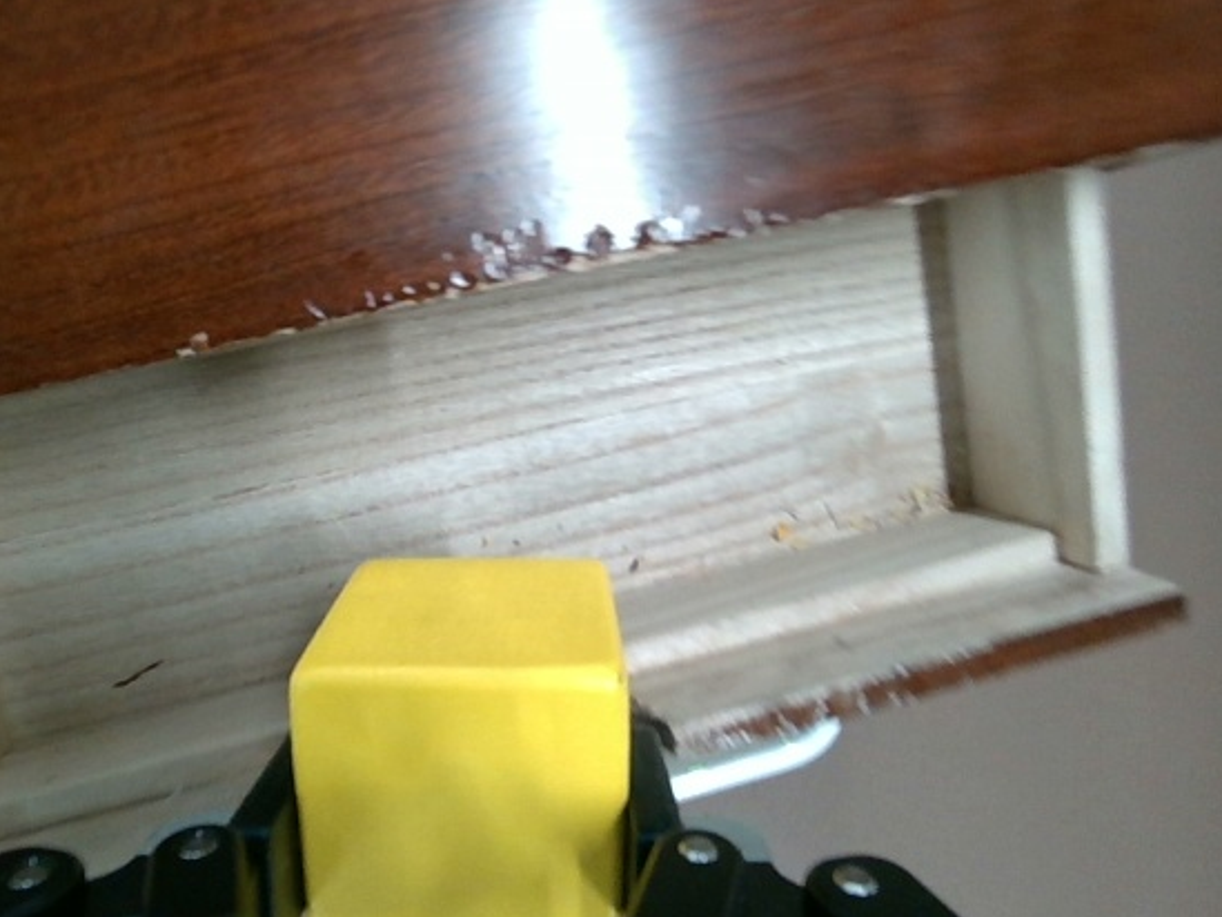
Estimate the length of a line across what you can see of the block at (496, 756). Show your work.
Actual span ≈ 4.9 cm
Endpoints: (294, 756), (628, 756)
Apparent span = 628 - 294 = 334 px
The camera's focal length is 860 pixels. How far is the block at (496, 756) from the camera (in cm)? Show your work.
Depth = focal length × actual span / apparent span = 860 × 4.9 / 334 = 12.6 cm
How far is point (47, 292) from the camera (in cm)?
15.0
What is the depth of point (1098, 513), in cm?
23.1
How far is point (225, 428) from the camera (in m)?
0.239
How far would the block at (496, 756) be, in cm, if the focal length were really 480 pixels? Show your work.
Depth = focal length × actual span / apparent span = 480 × 4.9 / 334 = 7.0 cm
